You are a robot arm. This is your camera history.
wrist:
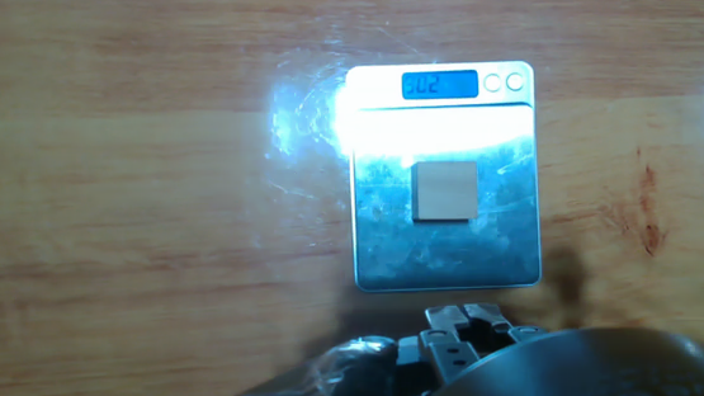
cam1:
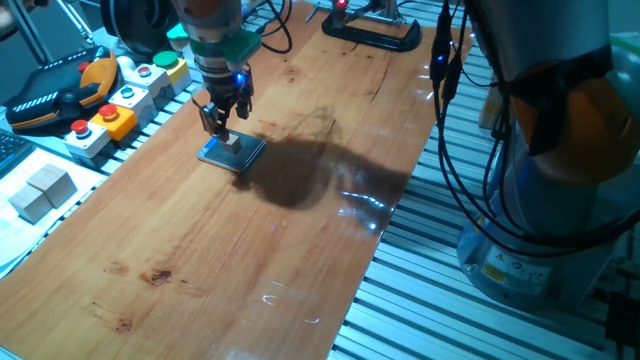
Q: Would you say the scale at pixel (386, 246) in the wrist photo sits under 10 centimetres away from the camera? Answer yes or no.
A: no
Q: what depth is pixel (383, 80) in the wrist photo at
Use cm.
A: 32.3 centimetres
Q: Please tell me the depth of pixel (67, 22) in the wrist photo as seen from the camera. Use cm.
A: 33.2 centimetres
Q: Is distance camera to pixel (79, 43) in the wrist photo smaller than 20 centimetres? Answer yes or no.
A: no
